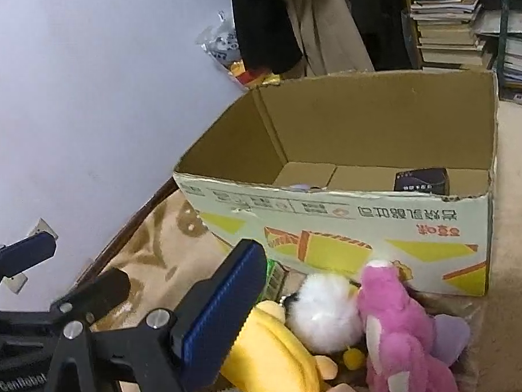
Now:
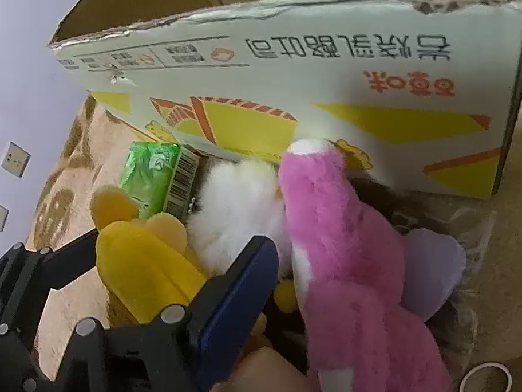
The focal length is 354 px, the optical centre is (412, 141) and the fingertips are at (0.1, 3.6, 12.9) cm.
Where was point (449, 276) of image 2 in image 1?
[460, 339]
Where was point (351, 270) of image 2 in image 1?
[405, 327]
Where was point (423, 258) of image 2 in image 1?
[443, 329]
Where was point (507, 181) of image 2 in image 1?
[494, 284]
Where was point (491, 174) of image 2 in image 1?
[483, 280]
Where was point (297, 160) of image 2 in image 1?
[374, 269]
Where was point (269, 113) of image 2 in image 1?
[356, 244]
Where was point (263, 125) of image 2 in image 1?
[348, 251]
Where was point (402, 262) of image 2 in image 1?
[432, 329]
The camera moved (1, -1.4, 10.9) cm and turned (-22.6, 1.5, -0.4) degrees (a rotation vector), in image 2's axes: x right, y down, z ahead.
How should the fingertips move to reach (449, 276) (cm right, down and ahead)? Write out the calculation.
Same point in image 1: (460, 339)
Lens distortion: too large to triangulate
Depth ≈ 14.0 cm
Right of the camera ≈ 1.6 cm
Down from the camera ≈ 5.6 cm
From the fingertips = (right, down, depth) - fingertips = (1.6, 5.6, 14.0) - (0.1, 3.6, 12.9) = (1.5, 2.0, 1.1) cm
Between the fingers? no
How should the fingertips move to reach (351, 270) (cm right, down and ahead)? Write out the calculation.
Same point in image 1: (405, 327)
Lens distortion: too large to triangulate
Depth ≈ 11.1 cm
Right of the camera ≈ -2.0 cm
Down from the camera ≈ 4.3 cm
From the fingertips = (right, down, depth) - fingertips = (-2.0, 4.3, 11.1) - (0.1, 3.6, 12.9) = (-2.1, 0.7, -1.8) cm
Between the fingers? maybe
